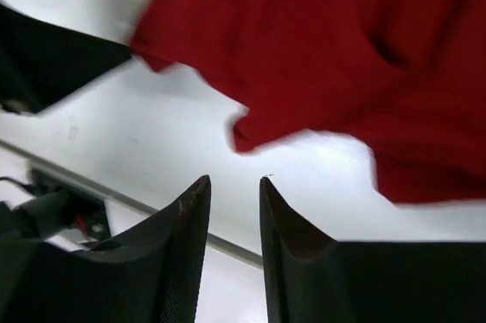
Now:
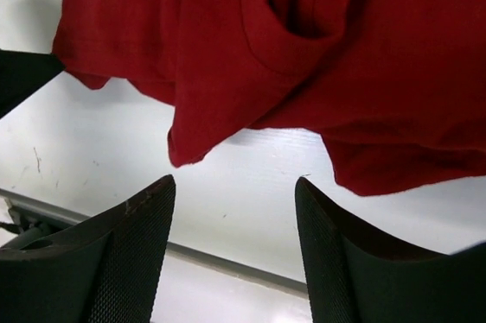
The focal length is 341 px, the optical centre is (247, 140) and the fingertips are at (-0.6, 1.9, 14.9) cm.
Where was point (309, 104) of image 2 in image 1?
[377, 120]
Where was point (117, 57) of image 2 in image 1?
[194, 50]
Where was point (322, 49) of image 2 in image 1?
[403, 77]
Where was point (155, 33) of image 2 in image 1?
[237, 36]
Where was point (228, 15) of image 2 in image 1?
[316, 33]
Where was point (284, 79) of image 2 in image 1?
[364, 95]
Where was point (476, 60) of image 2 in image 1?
out of view
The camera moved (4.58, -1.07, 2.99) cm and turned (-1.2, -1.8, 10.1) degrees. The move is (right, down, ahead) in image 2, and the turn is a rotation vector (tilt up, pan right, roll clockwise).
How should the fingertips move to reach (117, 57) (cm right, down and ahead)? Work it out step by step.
Match in image 1: (194, 50)
Lens distortion: small
Without the rotation = (194, 50) rotated by (1.2, 1.8, -10.1) degrees = (189, 53)
Shift in x = 189 - 117 = 72 px
Pixels from centre = 189 - 247 = -58 px
Depth = (focal length * move right - pixels from centre * move ahead) / shift = (341 * 4.58 - (-58) * 2.99) / 72 = (1561.78 - (-173.42)) / 72 = 1735.2 / 72 = 24.1 cm
Right of the camera = (x - centre x) * depth / focal length = (117 - 247) * 24.1 / 341 = -9.2 cm
Down from the camera = (y - centre y) * depth / focal length = (57 - 140) * 24.1 / 341 = -5.9 cm
From the fingertips = (right, down, depth) - fingertips = (-9.2, -5.9, 24.1) - (-0.6, 1.9, 14.9) = (-8.6, -7.8, 9.2) cm
Between the fingers? no
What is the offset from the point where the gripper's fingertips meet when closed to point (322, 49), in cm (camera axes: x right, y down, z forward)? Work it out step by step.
Match in image 1: (403, 77)
Lens distortion: small
Without the rotation = (403, 77) rotated by (1.2, 1.8, -10.1) degrees = (402, 41)
Shift in x = 402 - 322 = 80 px
Pixels from centre = 402 - 247 = 155 px
Depth = (focal length * move right - pixels from centre * move ahead) / shift = (341 * 4.58 - 155 * 2.99) / 80 = (1561.78 - 463.45) / 80 = 1098.33 / 80 = 13.7 cm
Right of the camera = (x - centre x) * depth / focal length = (322 - 247) * 13.7 / 341 = 3.0 cm
Down from the camera = (y - centre y) * depth / focal length = (49 - 140) * 13.7 / 341 = -3.7 cm
From the fingertips = (right, down, depth) - fingertips = (3.0, -3.7, 13.7) - (-0.6, 1.9, 14.9) = (3.6, -5.6, -1.2) cm
Between the fingers? no
